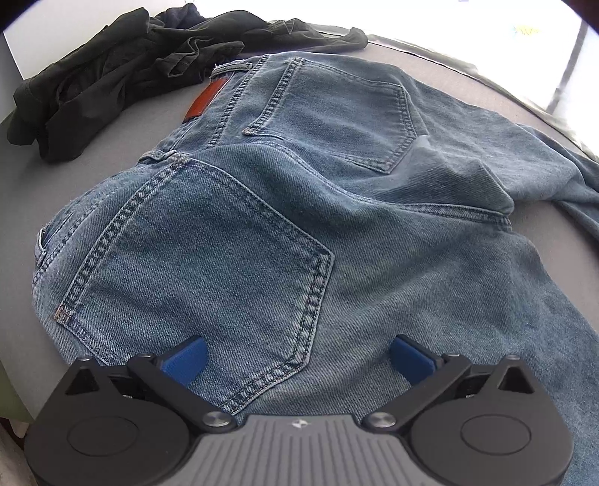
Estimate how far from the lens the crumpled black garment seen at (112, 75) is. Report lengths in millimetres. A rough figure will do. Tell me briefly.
Approximately 237 mm.
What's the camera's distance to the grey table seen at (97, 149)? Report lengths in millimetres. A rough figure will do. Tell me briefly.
It's about 261 mm away.
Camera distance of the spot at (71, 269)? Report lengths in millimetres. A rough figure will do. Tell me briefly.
Its depth is about 136 mm.
